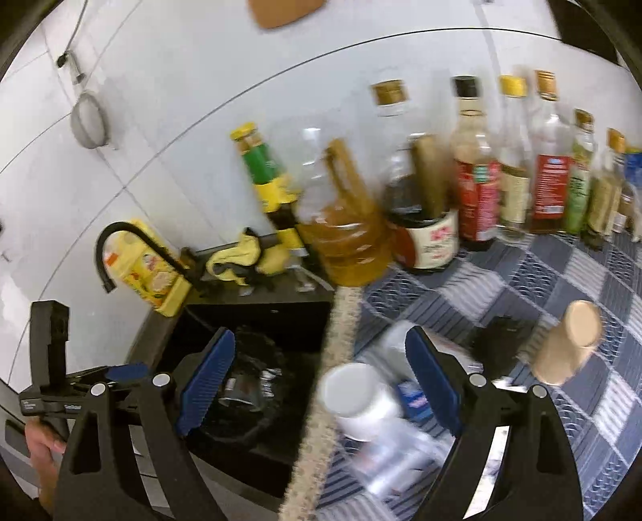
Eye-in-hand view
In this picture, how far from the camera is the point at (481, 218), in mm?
272 millimetres.
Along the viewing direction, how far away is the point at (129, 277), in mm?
434 millimetres.
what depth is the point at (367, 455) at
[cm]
19.7 centimetres.
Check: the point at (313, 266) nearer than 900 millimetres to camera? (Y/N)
Y.
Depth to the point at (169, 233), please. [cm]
57.8 centimetres.
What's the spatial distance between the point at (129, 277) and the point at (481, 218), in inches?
26.3 inches.
